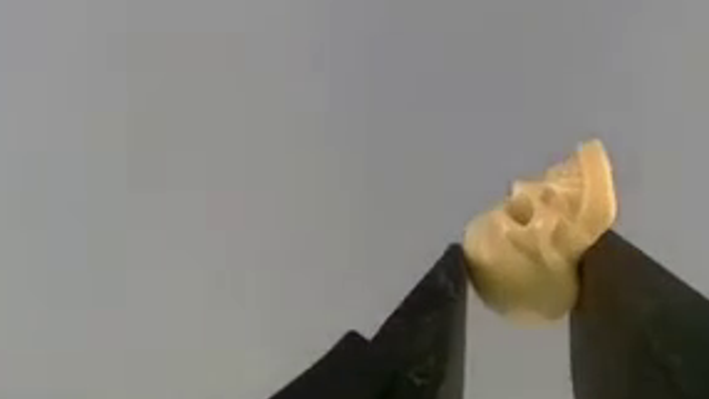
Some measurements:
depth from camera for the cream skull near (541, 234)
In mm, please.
102

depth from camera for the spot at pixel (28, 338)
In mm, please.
167

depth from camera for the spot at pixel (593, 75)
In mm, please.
148

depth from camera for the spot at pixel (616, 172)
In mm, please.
155

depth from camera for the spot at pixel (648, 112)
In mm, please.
151

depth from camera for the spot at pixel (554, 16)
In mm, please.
144

